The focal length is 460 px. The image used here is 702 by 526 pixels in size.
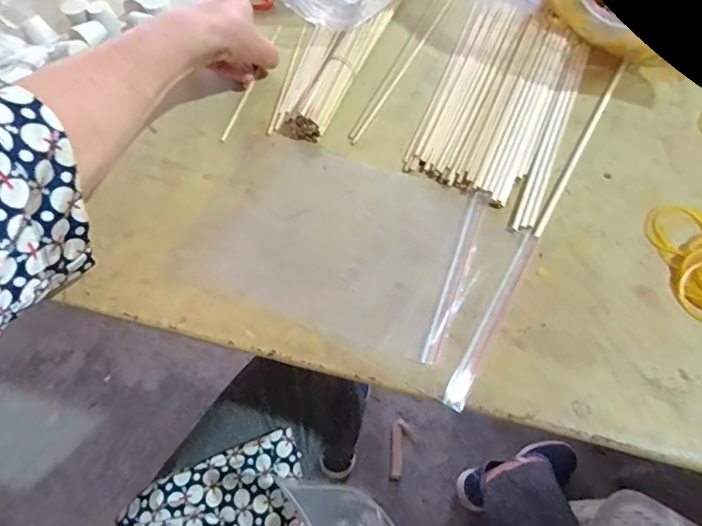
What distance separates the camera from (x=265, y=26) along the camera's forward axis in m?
0.51

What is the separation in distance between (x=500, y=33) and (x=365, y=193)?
0.24 meters

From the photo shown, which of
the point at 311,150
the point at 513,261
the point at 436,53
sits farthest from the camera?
the point at 436,53

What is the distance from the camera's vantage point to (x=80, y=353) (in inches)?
44.59

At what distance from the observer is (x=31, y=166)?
0.27m

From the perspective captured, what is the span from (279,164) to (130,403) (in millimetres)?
879

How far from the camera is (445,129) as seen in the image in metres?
0.43

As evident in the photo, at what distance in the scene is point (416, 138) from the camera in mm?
433

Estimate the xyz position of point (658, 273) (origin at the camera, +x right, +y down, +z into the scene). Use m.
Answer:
(0.239, 0.008, 0.358)

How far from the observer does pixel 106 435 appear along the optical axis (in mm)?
1027

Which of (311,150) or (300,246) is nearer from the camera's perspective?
(300,246)

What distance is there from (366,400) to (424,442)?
0.16 metres

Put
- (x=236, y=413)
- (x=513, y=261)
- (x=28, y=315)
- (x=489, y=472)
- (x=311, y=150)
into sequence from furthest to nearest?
(x=28, y=315), (x=489, y=472), (x=236, y=413), (x=311, y=150), (x=513, y=261)

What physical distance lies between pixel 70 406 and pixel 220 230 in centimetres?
92.0

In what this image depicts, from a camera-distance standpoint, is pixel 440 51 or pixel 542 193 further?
pixel 440 51

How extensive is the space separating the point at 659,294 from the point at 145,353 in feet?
3.62

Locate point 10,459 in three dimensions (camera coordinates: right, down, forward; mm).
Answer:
(-733, 422, 986)

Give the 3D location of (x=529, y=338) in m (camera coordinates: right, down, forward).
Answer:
(0.133, 0.056, 0.343)

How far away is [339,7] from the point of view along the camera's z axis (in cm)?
47.7

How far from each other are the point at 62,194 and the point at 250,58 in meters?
0.22

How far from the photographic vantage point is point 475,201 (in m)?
0.40

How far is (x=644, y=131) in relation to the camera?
0.42 metres
